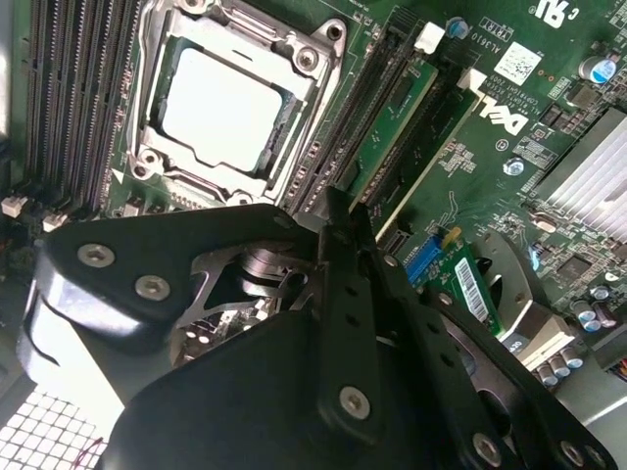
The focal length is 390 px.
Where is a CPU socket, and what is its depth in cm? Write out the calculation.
Position in the image: (240, 88)
Opposite edges: (144, 82), (319, 119)
Size in pixels = sqrt((319 - 144)^2 + (119 - 82)^2) = 179 px
True size: about 7.5 cm
Depth = focal length * true size / size in pixels = 390 * 7.5 / 179 = 16.3 cm
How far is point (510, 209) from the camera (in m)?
0.177
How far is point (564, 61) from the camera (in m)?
0.143
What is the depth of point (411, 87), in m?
0.147
